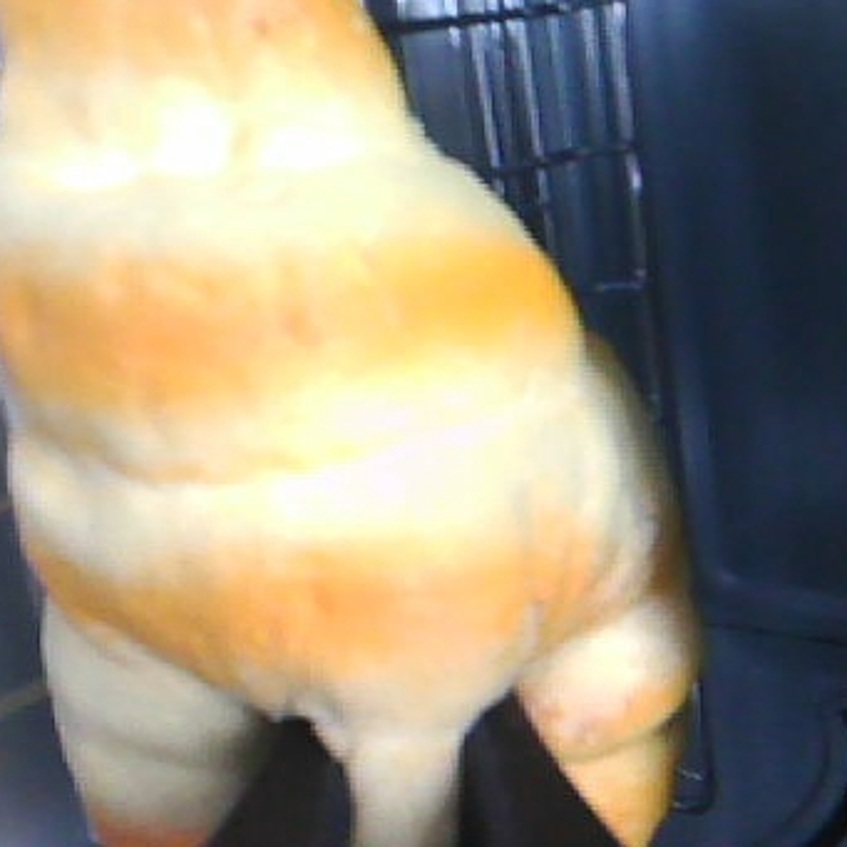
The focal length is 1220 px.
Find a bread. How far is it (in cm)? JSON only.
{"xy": [341, 483], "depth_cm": 9.4}
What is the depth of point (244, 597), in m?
0.094
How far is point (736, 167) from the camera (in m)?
0.244
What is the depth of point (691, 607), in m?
0.125
